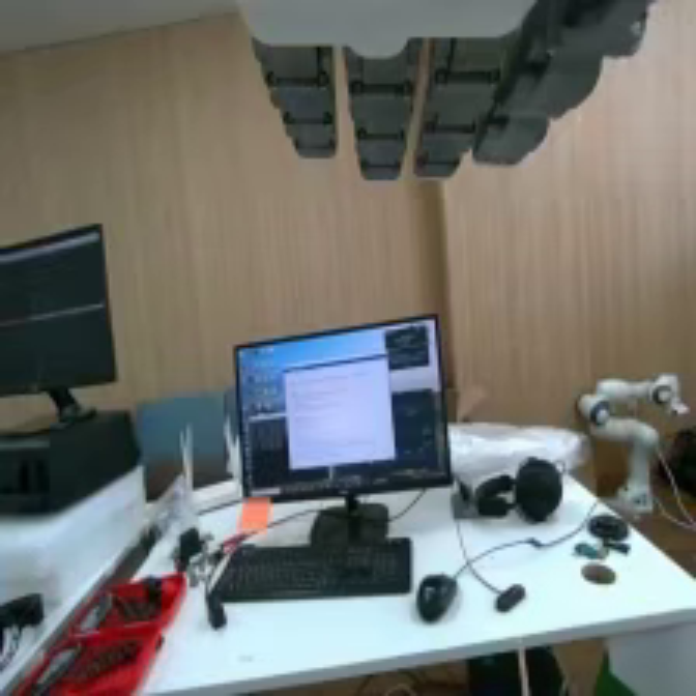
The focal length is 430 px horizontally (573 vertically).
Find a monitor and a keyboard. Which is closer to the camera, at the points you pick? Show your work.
Monitor: at (349, 414), depth ≈ 106.8 cm
Keyboard: at (256, 573), depth ≈ 94.7 cm
Depths: 94.7 < 106.8
Closer: keyboard
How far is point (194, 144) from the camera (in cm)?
258.1
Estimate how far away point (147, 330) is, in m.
2.656
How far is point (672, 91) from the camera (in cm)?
248.2
